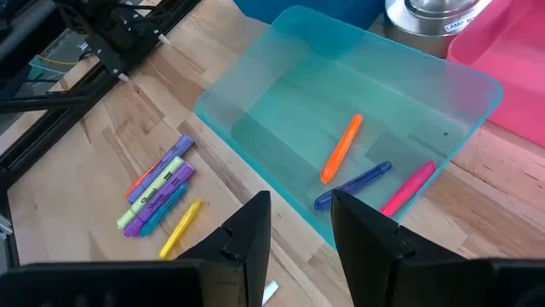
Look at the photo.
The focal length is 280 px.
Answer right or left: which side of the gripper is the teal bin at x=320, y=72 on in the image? Right.
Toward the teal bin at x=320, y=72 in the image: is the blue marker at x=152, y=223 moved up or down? Up.
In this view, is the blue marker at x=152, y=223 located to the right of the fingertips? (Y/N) N.
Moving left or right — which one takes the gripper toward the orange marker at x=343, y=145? Right.
